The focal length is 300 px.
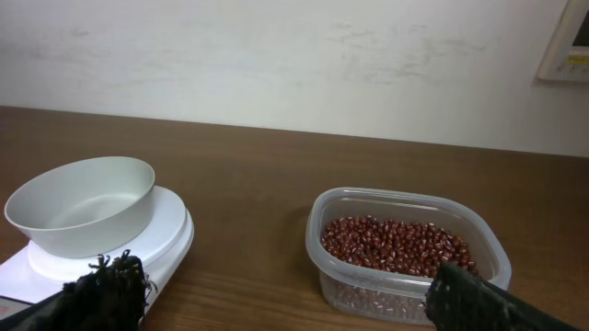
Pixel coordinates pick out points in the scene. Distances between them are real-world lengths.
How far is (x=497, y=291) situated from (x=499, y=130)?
0.617 metres

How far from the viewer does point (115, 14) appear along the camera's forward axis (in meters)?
0.575

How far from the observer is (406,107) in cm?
57.8

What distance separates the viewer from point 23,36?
2.052 ft

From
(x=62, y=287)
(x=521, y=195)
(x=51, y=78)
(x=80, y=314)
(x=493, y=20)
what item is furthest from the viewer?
(x=51, y=78)

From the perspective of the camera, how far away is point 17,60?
654 millimetres

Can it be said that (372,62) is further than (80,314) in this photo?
Yes

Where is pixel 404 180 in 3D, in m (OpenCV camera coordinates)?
(0.179, 0.025, 0.476)

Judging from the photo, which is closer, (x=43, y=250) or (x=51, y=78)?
(x=43, y=250)

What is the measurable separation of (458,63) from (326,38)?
0.787 feet

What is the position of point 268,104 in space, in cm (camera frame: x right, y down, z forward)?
(-4.9, -12.5, 61.8)

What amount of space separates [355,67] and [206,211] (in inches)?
14.72

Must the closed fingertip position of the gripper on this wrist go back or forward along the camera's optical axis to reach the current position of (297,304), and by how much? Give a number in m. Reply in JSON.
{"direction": "forward", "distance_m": 0.181}

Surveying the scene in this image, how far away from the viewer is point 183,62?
60.1 cm

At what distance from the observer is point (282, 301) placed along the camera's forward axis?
0.917ft

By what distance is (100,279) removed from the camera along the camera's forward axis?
7.6cm

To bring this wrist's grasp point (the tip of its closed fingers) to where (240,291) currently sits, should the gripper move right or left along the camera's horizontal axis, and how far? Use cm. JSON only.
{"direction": "left", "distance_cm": 4.9}

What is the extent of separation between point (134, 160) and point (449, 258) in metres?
0.333

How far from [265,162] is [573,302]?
41.3 cm

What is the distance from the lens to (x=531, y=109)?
54.4 cm

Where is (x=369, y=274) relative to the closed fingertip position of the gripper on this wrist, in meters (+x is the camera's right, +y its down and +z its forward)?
(0.057, 0.046, 0.124)

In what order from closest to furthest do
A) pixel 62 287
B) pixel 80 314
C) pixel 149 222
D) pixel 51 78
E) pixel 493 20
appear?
pixel 80 314, pixel 62 287, pixel 149 222, pixel 493 20, pixel 51 78

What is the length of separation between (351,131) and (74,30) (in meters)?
0.602

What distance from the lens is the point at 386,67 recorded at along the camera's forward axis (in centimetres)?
54.9

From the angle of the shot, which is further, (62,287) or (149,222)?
(149,222)

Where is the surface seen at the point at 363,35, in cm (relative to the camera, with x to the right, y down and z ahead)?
(12.7, -23.1, 52.9)

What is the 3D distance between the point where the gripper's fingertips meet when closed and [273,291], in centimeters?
21.3
